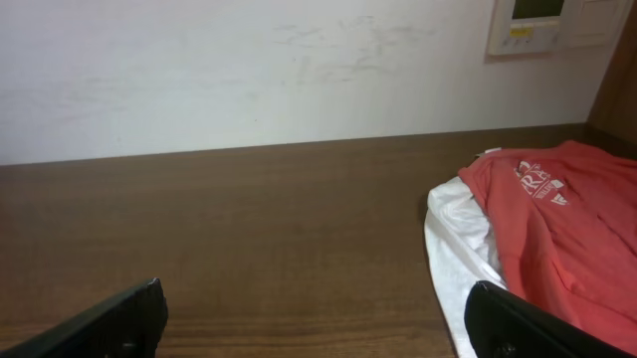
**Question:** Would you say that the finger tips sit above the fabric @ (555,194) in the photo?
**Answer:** No.

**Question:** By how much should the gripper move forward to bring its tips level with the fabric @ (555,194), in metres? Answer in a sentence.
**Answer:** In the gripper's forward direction, the gap from the tips to the fabric @ (555,194) measures 0.286 metres.

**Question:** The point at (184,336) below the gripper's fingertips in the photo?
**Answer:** Yes.

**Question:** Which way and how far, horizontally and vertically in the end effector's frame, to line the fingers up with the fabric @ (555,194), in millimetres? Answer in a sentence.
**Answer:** The in-plane displacement from the gripper axis to the fabric @ (555,194) amounts to 299 millimetres right and 114 millimetres down.

